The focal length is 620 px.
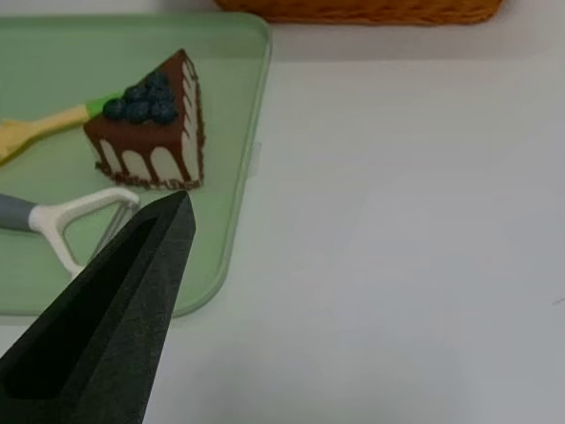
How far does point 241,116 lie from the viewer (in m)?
0.454

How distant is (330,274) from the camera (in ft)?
1.206

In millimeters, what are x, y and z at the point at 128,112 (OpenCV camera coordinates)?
(-92, -61, 400)

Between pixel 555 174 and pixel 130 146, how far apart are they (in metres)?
0.269

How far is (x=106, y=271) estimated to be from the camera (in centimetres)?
9.8

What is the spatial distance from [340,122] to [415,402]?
206mm

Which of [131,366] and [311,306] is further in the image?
[311,306]

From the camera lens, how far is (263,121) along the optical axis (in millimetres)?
449

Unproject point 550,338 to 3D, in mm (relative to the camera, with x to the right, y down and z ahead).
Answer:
(147, 69, 320)

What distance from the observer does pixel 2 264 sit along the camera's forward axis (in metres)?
0.409

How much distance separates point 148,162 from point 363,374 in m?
0.188

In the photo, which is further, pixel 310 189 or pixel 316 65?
pixel 316 65

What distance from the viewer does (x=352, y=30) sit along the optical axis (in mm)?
495

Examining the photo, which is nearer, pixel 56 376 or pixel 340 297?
pixel 56 376

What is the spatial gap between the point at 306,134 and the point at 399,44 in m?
0.112

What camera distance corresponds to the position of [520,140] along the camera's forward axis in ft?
1.322

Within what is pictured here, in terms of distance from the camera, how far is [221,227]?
399mm

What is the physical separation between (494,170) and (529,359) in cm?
13.1

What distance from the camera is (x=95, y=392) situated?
0.263 ft

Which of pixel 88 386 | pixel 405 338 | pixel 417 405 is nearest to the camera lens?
pixel 88 386

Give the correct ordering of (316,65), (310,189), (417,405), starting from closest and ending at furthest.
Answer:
(417,405) < (310,189) < (316,65)

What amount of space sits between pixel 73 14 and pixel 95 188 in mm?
179

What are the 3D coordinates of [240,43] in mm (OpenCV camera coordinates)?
(-31, -132, 501)
